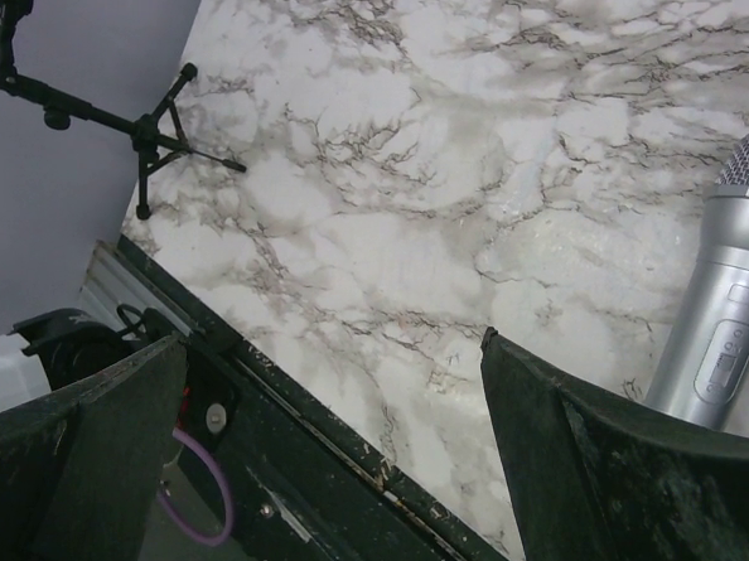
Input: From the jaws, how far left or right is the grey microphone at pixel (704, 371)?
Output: Right 0.162 m.
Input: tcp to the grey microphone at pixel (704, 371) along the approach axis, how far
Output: 0.027 m.
